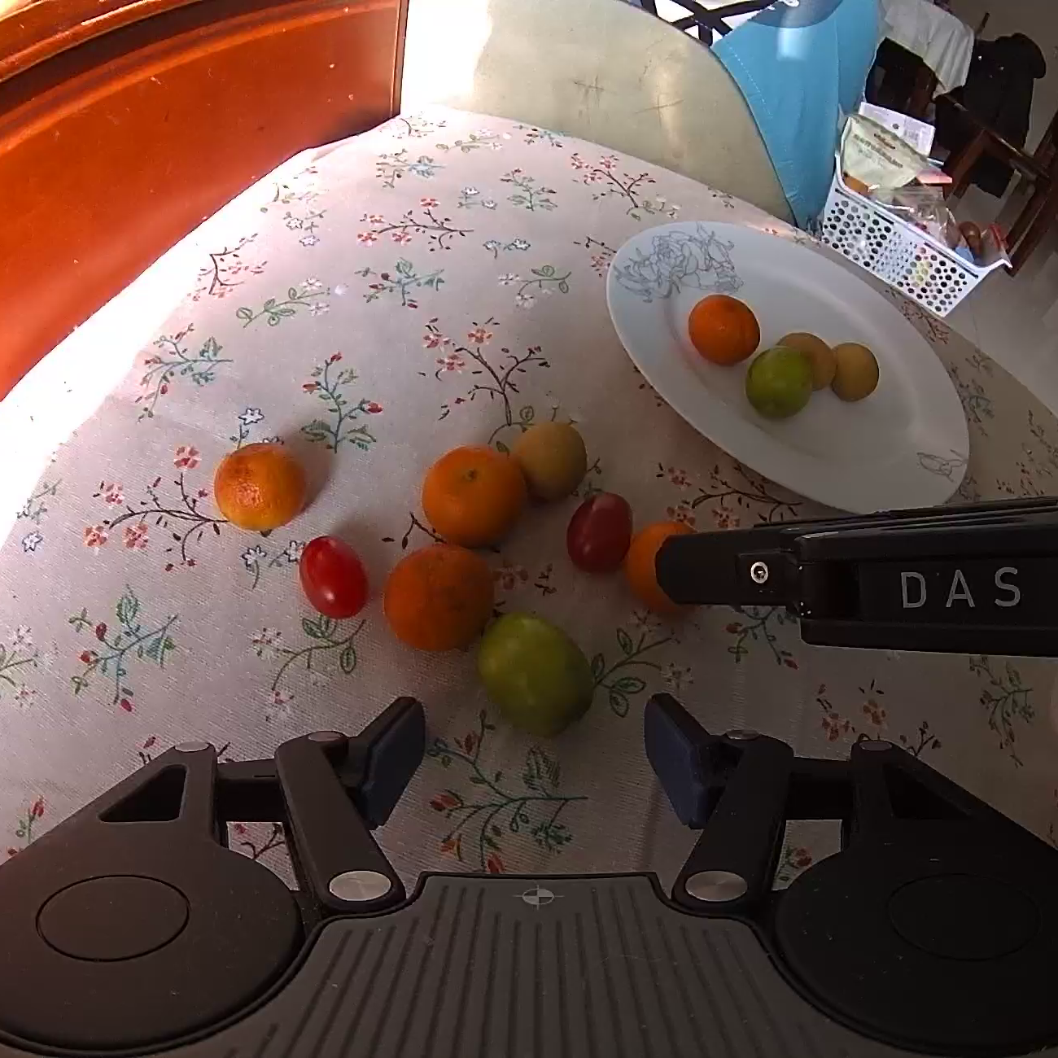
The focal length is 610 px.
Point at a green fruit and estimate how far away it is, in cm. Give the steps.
Location: (535, 672)
Edge pixels: (494, 620), (571, 722)
Apparent span = sqrt((571 - 494)^2 + (722 - 620)^2) = 128 px
Actual span ≈ 3.5 cm
Depth = focal length * actual span / apparent span = 610 * 3.5 / 128 = 16.7 cm
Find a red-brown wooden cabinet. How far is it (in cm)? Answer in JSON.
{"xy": [92, 188], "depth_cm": 19.2}
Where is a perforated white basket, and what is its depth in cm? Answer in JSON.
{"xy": [898, 253], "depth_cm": 98.2}
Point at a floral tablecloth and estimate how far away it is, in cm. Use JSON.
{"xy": [393, 269], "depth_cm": 26.9}
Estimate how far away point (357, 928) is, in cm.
5.3
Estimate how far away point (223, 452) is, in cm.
20.3
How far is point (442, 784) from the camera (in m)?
0.16
